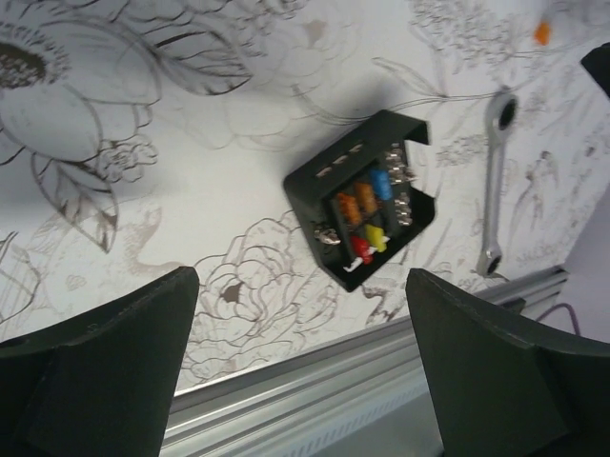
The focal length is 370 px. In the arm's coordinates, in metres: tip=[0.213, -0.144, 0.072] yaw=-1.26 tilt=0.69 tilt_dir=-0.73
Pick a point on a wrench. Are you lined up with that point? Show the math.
Wrench: pixel (500, 113)
Where the gripper would land, going straight down: (217, 207)
Offset right in the image ≈ 0.243 m
Offset up in the image ≈ 0.015 m
Image right, in the arm's axes = (cos(yaw), sin(yaw)) = (cos(-1.26), sin(-1.26)) = (0.306, -0.952)
Image up, in the arm's axes = (-sin(yaw), cos(yaw)) = (0.952, 0.306)
Move = offset right * image right + offset up * image up = 0.243 * (0.306, -0.952) + 0.015 * (0.952, 0.306) = (0.089, -0.227) m
New position = tip + move = (0.213, -0.144) + (0.089, -0.227) = (0.302, -0.371) m
Distance to move = sqrt(0.089^2 + (-0.227)^2) = 0.244 m
Lined up (within 0.02 m)? 0.244 >= 0.02, so no
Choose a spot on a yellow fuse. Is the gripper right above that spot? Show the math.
Yellow fuse: pixel (376, 235)
Where the gripper would land, going straight down: (217, 207)
Offset right in the image ≈ 0.090 m
Offset up in the image ≈ -0.035 m
Image right, in the arm's axes = (cos(yaw), sin(yaw)) = (cos(-1.26), sin(-1.26)) = (0.306, -0.952)
Image up, in the arm's axes = (-sin(yaw), cos(yaw)) = (0.952, 0.306)
Move = offset right * image right + offset up * image up = 0.090 * (0.306, -0.952) + (-0.035) * (0.952, 0.306) = (-0.006, -0.096) m
New position = tip + move = (0.213, -0.144) + (-0.006, -0.096) = (0.207, -0.240) m
Distance to move = sqrt((-0.006)^2 + (-0.096)^2) = 0.096 m
Lined up (within 0.02 m)? 0.096 >= 0.02, so no
